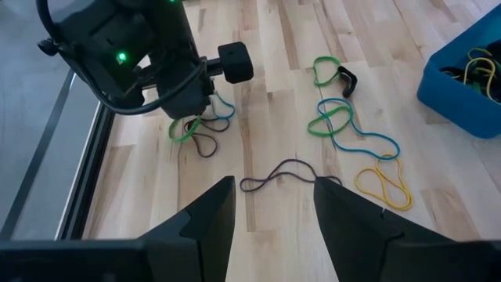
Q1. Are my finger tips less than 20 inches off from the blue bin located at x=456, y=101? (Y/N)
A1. Y

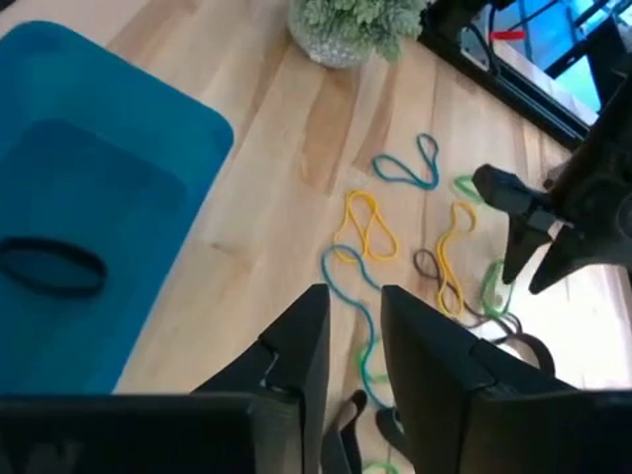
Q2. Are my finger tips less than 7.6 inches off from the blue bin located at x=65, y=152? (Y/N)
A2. N

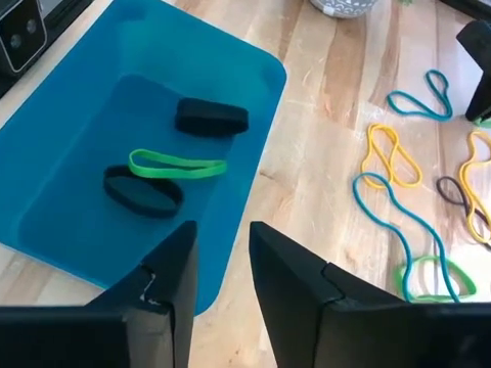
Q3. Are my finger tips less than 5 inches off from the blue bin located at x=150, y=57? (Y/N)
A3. N

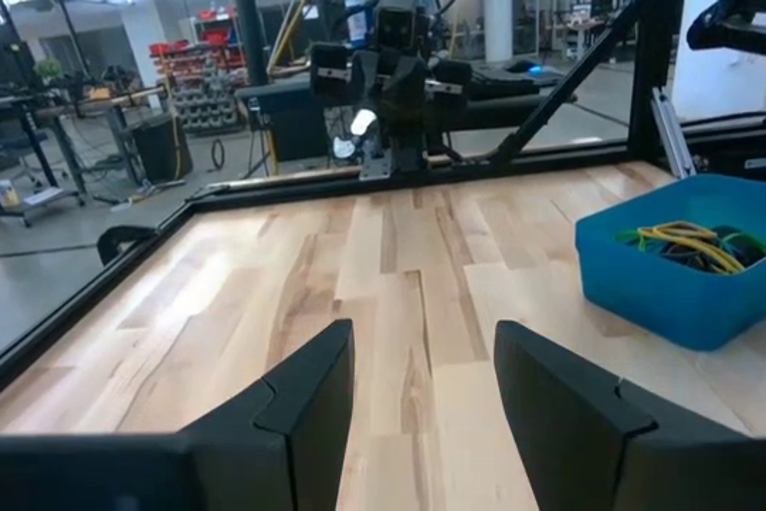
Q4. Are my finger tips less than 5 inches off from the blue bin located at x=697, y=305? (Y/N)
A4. N

